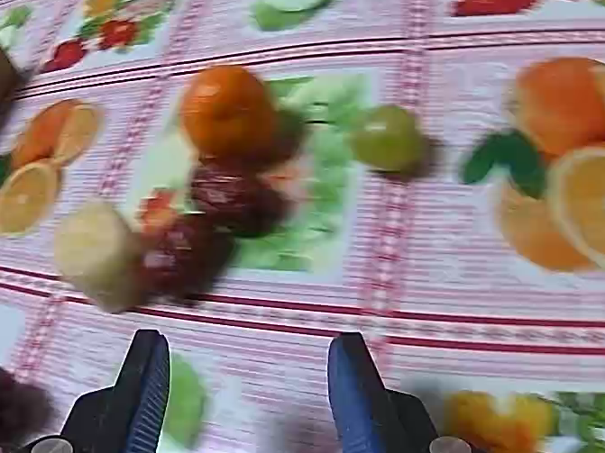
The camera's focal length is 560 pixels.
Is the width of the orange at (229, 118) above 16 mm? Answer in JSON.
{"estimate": true}
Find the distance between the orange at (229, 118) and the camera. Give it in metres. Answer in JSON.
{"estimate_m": 0.192}
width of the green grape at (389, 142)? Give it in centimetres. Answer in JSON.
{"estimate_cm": 2.5}
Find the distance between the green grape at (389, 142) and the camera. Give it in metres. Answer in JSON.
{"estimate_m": 0.173}
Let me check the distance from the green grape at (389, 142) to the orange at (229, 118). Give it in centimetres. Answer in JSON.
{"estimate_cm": 5.6}
